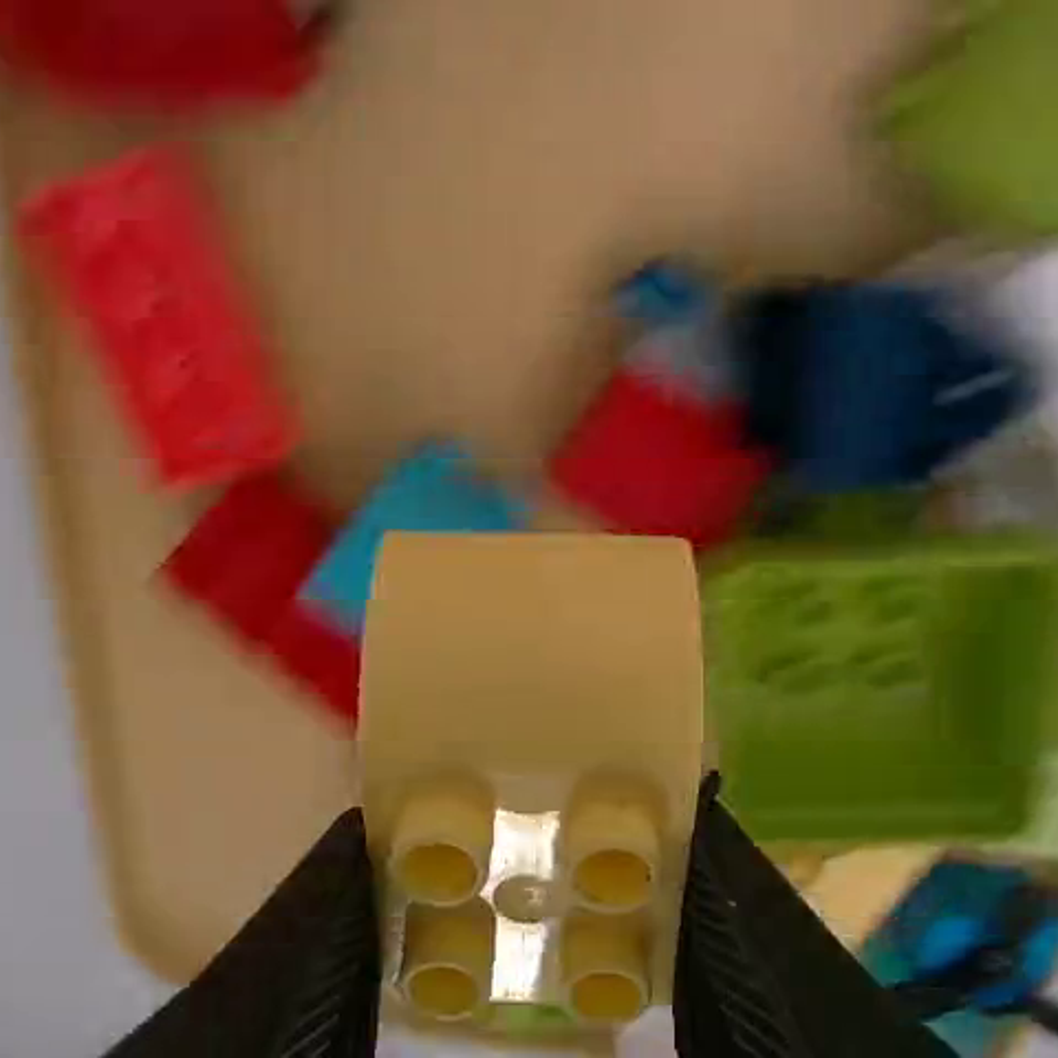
Q1. How much length does the red block at (122, 236) have?
A) 6.5 centimeters
B) 37.9 centimeters
C) 21.1 centimeters
D) 11.7 centimeters
A1. A

Q2. What's the minimum gripper opening that fits around the red block at (122, 236)?
A) 5.0 centimeters
B) 3.1 centimeters
A2. B

Q3. Please tell me how long the pale-yellow studded plastic block at (534, 662) is.
A) 4.8 centimeters
B) 2.2 centimeters
A3. A

Q4. Can you estimate how wide the pale-yellow studded plastic block at (534, 662) actually is?
A) 1.7 centimeters
B) 3.1 centimeters
A4. B

